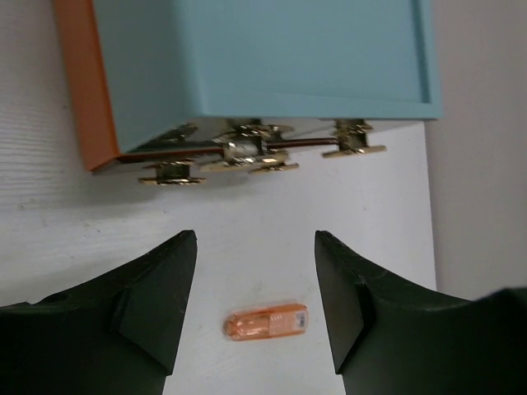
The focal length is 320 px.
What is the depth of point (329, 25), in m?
0.125
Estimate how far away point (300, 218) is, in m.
0.316
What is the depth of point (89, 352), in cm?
6.1
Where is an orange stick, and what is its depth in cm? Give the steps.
Pixel: (265, 322)
Edges: (263, 307), (268, 338)
Apparent size = sqrt((268 - 263)^2 + (338 - 307)^2) = 31 px
Actual size ≈ 2.6 cm
Distance = focal length * actual size / apparent size = 320 * 2.6 / 31 = 26.8 cm
